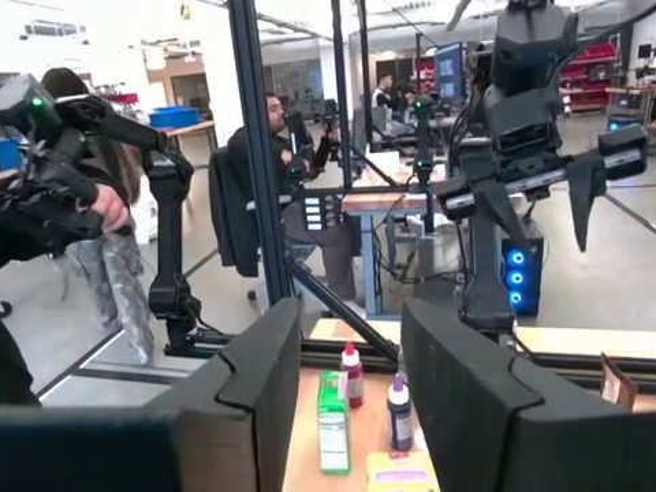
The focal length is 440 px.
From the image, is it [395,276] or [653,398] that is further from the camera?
[395,276]

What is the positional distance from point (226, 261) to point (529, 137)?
227.0 centimetres

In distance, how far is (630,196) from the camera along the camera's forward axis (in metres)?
4.396

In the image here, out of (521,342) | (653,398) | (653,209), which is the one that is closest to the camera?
(653,398)

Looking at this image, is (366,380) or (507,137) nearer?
(507,137)

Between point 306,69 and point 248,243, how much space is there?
9.939 ft

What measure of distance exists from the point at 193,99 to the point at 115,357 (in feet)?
12.085

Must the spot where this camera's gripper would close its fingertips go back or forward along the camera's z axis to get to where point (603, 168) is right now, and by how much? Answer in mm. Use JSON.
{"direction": "forward", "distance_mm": 286}

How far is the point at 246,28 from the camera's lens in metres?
0.675

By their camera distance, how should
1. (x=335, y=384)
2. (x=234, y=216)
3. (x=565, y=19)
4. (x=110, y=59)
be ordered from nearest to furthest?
(x=565, y=19)
(x=335, y=384)
(x=234, y=216)
(x=110, y=59)

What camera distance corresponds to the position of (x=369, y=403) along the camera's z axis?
0.753m

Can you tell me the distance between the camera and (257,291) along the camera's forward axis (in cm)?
317.0

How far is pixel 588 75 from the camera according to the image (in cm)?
523.2

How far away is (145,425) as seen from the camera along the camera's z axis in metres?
0.035

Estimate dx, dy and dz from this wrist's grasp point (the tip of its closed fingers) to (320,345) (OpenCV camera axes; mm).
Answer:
(-23, 184, 797)

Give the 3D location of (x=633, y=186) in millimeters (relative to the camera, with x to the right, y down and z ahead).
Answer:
(3146, -613, 4639)

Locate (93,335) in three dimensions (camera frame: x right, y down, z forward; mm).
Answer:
(-1507, 575, 2797)

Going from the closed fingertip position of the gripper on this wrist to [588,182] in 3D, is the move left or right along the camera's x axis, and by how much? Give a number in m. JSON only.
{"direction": "right", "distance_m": 0.219}

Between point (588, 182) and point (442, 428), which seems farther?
point (588, 182)

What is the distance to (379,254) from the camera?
86.21 inches

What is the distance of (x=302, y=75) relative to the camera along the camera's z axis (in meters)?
4.827

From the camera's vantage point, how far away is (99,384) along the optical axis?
2.287 meters

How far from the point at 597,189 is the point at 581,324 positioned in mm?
2388

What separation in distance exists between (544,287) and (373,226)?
1465 millimetres

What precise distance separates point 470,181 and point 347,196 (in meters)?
1.719

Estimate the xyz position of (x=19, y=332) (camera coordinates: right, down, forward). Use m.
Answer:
(-2.074, 0.585, 2.903)

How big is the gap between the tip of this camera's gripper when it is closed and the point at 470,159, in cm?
36.3
